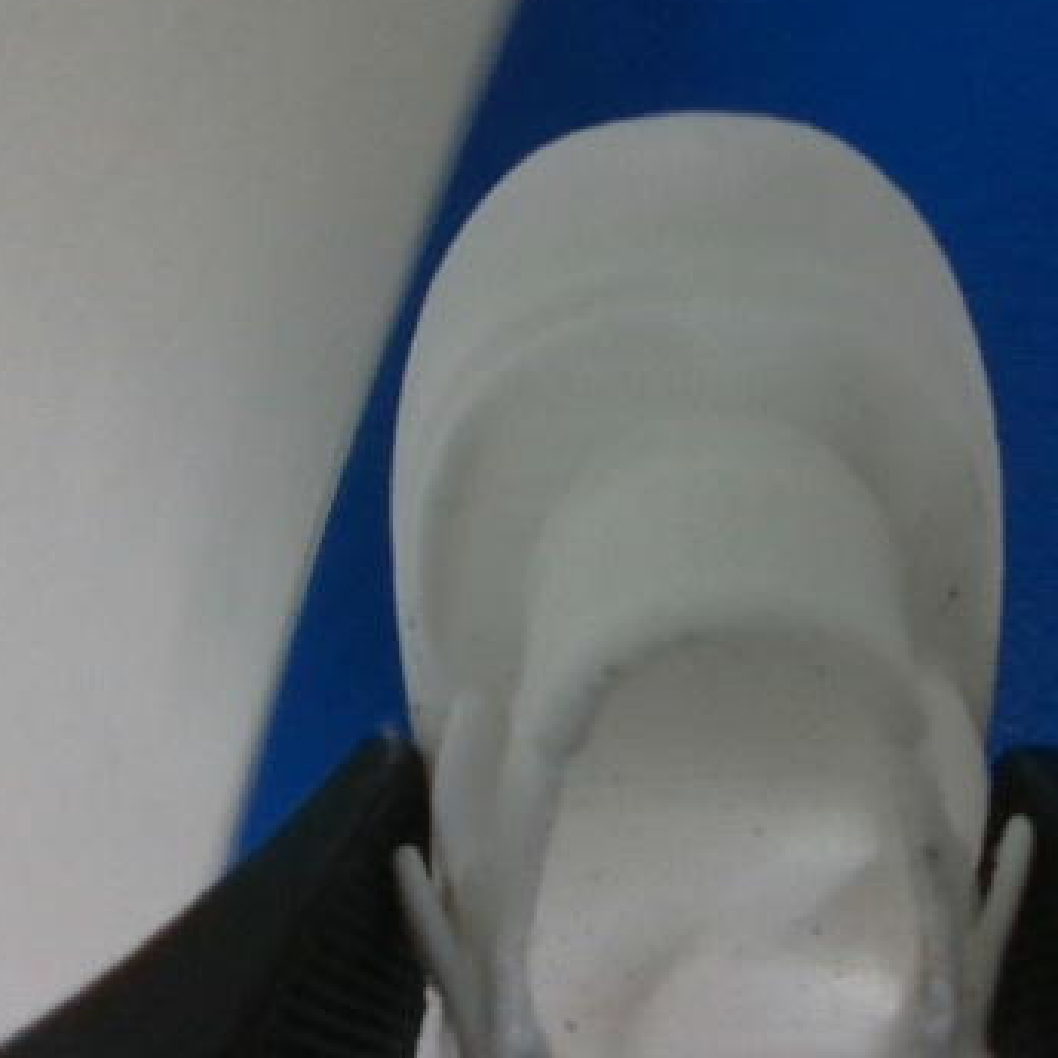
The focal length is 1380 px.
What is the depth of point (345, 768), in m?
0.113
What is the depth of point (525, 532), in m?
0.142
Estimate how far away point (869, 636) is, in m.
0.128
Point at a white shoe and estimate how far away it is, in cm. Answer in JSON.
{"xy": [697, 473], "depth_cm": 13.6}
